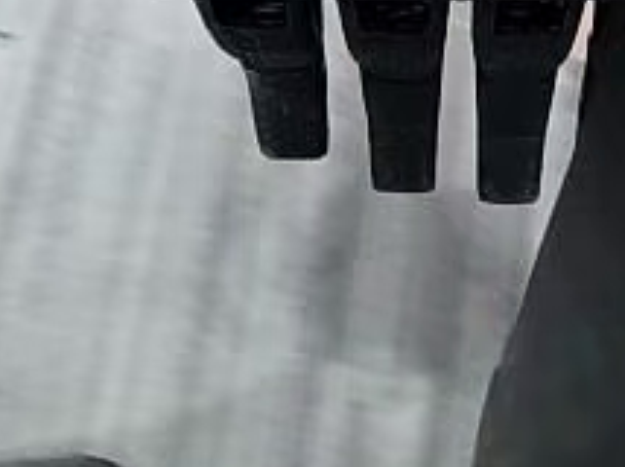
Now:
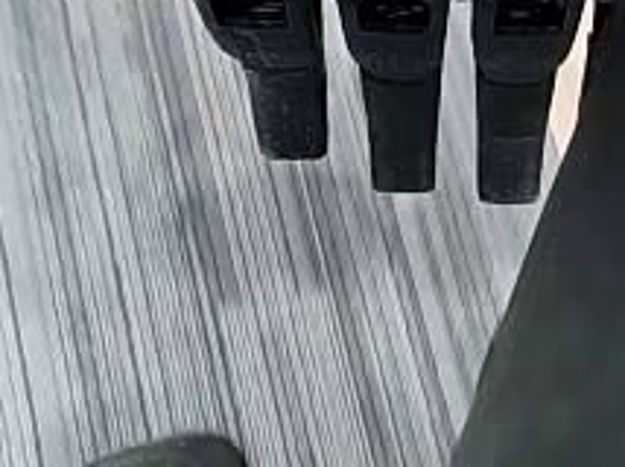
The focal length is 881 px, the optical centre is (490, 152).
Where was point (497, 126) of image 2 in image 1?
on the gripper
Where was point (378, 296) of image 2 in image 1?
hidden
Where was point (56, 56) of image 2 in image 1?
hidden
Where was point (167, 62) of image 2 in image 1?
hidden
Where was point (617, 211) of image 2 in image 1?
on the gripper
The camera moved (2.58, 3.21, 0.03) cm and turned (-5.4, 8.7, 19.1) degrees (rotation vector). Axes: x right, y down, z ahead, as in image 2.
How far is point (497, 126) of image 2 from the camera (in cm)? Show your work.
In image 1: it moves with the camera, so can't triangulate
Estimated depth ≈ 15.8 cm
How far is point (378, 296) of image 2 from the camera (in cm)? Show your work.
In image 1: hidden, so can't triangulate
Estimated depth ≈ 59.3 cm
